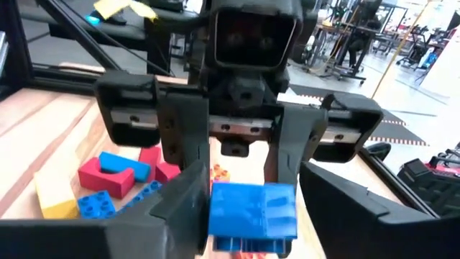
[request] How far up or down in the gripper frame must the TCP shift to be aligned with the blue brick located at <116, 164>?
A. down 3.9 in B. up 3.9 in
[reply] A
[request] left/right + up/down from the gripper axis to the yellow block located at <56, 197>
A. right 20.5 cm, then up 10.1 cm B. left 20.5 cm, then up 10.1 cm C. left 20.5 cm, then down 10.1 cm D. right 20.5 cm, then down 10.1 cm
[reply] C
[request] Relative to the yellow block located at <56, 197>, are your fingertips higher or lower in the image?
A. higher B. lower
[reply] A
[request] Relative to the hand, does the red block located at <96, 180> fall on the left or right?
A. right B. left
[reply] B
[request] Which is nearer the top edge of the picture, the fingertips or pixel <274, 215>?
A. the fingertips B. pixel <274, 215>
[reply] A
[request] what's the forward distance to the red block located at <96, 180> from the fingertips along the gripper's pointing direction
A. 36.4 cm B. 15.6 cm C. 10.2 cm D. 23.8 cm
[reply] B
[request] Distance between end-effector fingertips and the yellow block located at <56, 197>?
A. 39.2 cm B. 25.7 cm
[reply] B
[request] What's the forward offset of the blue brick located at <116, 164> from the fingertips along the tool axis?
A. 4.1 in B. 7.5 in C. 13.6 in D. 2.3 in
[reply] B
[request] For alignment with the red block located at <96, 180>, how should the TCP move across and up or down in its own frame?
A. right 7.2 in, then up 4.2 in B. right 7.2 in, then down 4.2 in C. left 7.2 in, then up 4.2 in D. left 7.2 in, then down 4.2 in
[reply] D
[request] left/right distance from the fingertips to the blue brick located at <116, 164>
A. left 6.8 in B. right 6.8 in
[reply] A
